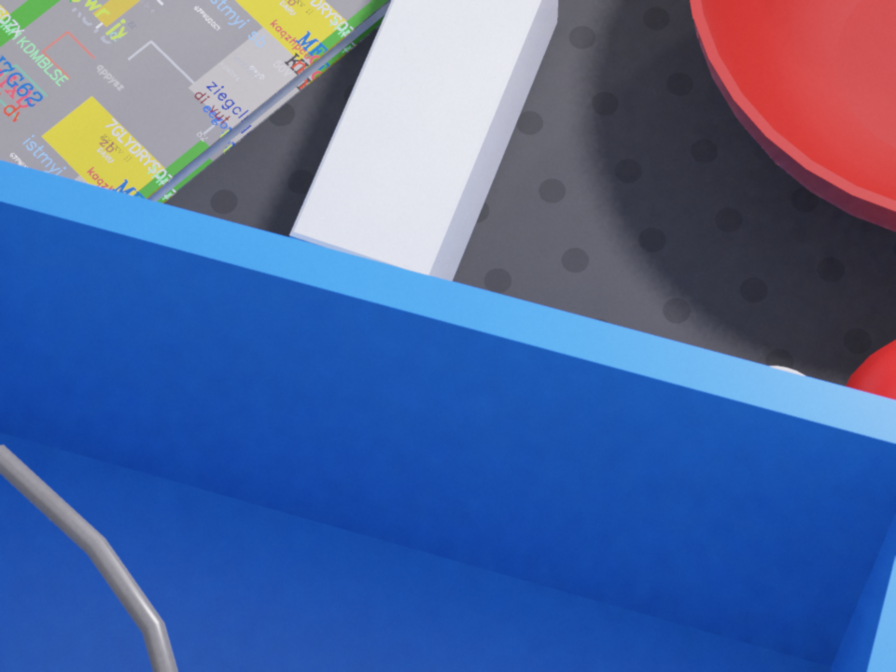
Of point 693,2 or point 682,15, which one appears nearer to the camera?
point 693,2

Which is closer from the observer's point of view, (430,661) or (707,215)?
(430,661)

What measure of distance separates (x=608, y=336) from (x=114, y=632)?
0.212 meters

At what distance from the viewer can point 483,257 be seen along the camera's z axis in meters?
0.779

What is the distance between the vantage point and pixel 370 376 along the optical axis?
0.630 m

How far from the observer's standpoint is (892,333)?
0.767m

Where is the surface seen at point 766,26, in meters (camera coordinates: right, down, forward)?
(0.095, -0.092, 0.791)

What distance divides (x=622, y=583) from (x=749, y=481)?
0.104 m

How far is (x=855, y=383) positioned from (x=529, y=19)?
5.60 inches

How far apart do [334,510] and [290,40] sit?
153 millimetres

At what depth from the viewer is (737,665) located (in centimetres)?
72.6

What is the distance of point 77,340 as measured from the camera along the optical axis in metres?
0.667

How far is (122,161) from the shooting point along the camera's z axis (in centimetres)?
78.1

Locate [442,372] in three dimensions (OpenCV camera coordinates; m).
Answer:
(-0.001, 0.009, 0.614)

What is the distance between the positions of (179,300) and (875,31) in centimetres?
27.6

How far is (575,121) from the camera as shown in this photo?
796 millimetres

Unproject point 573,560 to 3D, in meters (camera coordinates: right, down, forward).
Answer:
(0.033, 0.060, 0.708)

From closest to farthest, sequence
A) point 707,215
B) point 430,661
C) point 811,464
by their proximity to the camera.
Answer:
1. point 811,464
2. point 430,661
3. point 707,215

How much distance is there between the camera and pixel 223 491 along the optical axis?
74.4 centimetres

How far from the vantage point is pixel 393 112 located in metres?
0.751

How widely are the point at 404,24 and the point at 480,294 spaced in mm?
193

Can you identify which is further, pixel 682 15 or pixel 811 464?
pixel 682 15

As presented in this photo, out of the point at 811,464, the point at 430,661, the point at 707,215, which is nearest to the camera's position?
the point at 811,464
